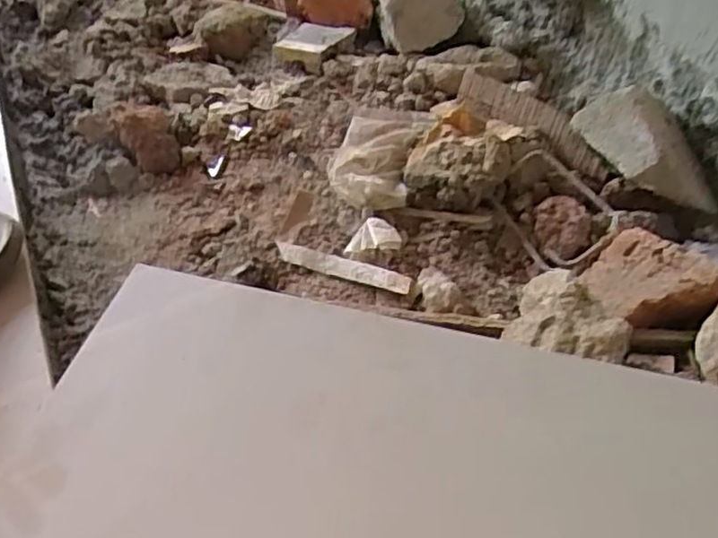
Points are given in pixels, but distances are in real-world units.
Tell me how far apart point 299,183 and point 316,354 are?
0.229 metres

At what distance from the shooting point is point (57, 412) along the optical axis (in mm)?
434

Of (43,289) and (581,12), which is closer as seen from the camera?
(43,289)

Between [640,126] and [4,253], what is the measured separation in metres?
0.482

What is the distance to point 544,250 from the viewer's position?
540mm

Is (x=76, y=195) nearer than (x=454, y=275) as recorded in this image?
No

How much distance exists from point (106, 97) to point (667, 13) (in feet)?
1.705

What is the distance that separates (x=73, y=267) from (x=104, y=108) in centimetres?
19.4

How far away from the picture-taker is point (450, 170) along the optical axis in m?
0.562

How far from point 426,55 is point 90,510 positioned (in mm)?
521

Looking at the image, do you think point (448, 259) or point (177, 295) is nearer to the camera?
point (177, 295)

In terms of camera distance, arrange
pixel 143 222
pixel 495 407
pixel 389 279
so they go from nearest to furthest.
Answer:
pixel 495 407, pixel 389 279, pixel 143 222

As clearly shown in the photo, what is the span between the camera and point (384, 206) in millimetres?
566

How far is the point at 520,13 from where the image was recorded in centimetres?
70.9

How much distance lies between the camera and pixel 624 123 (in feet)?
1.723

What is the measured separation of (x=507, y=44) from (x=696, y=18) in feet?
0.649

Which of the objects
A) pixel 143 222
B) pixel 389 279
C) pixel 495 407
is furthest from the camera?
pixel 143 222

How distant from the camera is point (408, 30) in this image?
28.55 inches

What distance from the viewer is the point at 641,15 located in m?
0.557

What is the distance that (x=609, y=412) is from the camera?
0.386 meters

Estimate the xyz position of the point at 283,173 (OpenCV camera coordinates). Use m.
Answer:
(-0.069, -0.087, 0.631)

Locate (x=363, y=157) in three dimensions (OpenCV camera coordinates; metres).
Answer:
(0.004, -0.098, 0.612)

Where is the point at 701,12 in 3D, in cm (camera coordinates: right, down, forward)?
(24.8, -18.6, 51.2)
